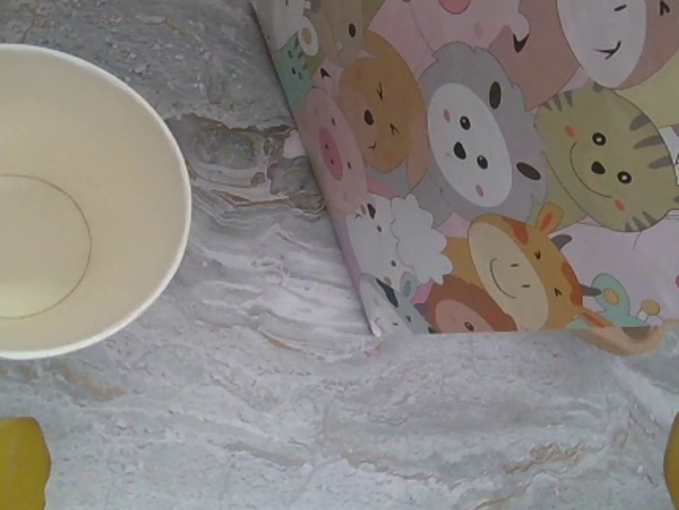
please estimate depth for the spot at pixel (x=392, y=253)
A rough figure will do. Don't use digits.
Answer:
Thirty-one centimetres
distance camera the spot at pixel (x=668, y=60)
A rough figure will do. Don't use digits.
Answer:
Sixteen centimetres
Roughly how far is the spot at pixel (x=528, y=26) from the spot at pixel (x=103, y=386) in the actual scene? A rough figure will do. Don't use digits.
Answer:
Twenty-four centimetres
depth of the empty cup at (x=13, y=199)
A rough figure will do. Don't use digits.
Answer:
Twenty-six centimetres
